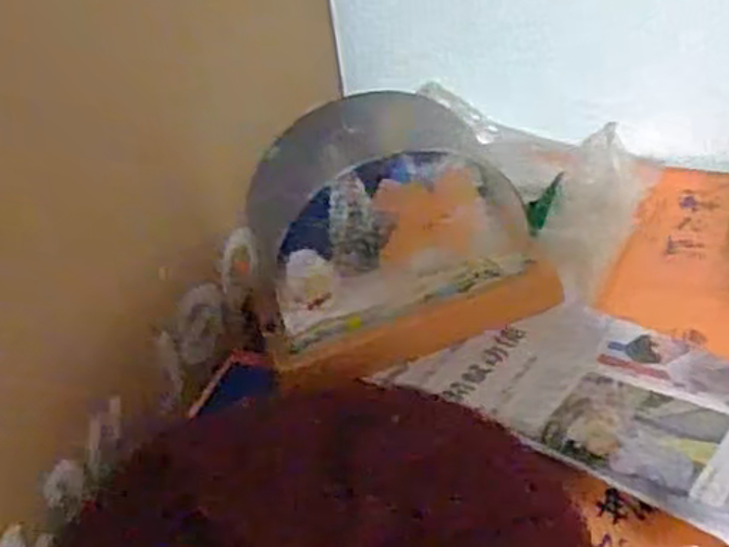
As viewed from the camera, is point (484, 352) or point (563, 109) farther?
point (563, 109)

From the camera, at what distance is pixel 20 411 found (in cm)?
42.4

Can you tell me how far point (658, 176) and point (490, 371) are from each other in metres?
0.221

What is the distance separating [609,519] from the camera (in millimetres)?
433

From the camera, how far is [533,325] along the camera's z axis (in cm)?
52.1

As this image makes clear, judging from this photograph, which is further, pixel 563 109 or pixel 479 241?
pixel 563 109

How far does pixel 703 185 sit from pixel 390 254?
247mm

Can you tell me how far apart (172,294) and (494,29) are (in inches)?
13.04

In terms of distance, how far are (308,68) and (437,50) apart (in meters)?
0.118

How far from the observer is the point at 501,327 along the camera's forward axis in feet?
1.721

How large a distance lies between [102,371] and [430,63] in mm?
348

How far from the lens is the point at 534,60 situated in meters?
0.700

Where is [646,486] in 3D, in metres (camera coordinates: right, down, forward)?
(0.127, 0.095, 0.413)

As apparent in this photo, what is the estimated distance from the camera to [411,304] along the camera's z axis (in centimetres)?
51.9

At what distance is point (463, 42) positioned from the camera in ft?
2.274

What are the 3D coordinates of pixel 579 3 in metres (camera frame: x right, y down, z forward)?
(0.160, -0.198, 0.701)

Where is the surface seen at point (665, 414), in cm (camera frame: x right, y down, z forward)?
(14.7, 6.8, 44.7)

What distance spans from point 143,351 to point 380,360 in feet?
0.401

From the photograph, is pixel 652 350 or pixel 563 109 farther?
pixel 563 109

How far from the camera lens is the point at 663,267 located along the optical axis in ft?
1.836

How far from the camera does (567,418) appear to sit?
1.497 ft
